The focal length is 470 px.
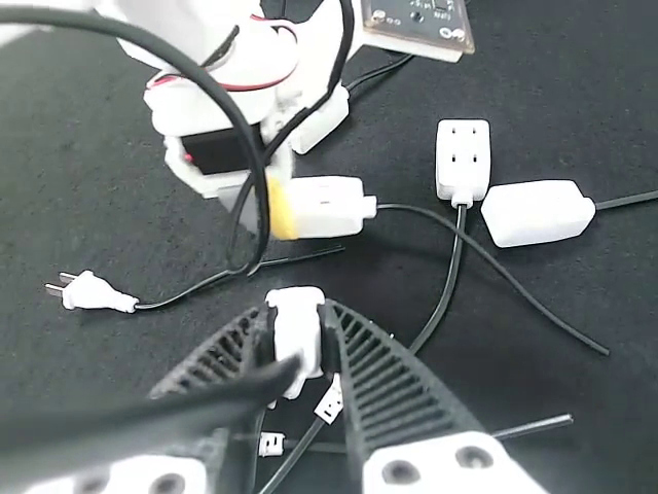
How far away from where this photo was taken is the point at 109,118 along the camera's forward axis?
35.7cm

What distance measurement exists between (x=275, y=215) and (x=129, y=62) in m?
0.268

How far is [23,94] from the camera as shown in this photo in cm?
39.2

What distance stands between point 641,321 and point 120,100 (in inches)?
14.61

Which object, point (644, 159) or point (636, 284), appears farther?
point (644, 159)

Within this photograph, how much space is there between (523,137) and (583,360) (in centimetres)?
13.7

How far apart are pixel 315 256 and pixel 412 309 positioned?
6.3cm

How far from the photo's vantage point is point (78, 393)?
0.252 meters

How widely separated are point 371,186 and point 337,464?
15.5 cm

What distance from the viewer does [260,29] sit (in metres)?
0.168

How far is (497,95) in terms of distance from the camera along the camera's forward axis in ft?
1.007

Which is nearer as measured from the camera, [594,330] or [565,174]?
[594,330]

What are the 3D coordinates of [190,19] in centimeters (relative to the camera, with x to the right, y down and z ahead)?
(-4.2, -7.0, 14.8)

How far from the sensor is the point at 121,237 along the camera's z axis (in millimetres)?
299

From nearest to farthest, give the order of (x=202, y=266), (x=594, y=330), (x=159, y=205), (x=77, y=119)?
(x=594, y=330) → (x=202, y=266) → (x=159, y=205) → (x=77, y=119)

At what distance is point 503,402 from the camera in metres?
0.216

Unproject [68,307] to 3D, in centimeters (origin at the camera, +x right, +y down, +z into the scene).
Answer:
(-14.5, 3.8, 26.8)

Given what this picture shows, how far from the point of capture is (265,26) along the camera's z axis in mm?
171

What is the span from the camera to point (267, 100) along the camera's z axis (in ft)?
0.555

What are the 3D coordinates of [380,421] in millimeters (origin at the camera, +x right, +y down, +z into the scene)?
(11, 33, 87)

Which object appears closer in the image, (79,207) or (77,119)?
(79,207)

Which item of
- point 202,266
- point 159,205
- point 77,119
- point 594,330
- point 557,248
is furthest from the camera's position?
point 77,119

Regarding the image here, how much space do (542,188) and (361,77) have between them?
5.97 inches
